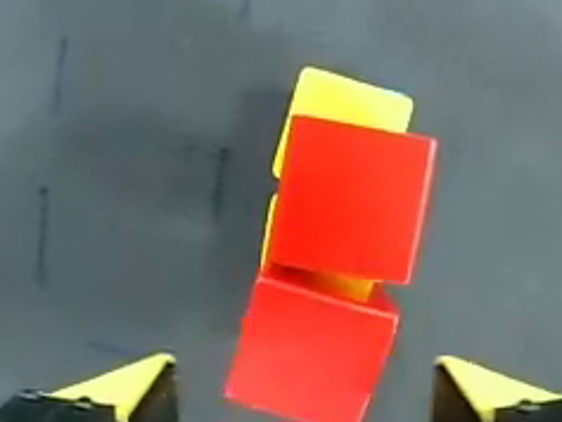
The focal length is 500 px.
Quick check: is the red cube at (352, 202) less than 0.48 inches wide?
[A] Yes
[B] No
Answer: B
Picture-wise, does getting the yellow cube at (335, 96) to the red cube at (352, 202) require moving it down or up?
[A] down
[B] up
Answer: A
